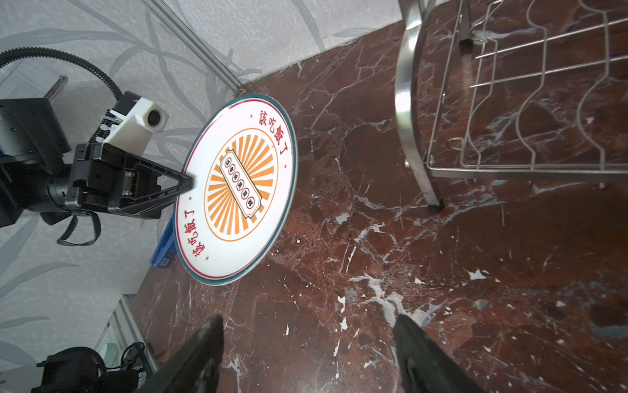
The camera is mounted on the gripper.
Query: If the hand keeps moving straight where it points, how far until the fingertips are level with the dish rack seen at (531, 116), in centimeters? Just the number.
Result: 17.5
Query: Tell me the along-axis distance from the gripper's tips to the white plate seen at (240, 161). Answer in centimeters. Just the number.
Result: 16.3
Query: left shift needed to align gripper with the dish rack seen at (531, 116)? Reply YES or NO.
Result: NO.
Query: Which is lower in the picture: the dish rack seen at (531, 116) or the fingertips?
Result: The fingertips.
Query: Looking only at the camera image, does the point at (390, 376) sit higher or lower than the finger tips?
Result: Lower.
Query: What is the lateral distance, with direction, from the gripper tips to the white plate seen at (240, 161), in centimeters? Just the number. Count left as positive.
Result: 6.5
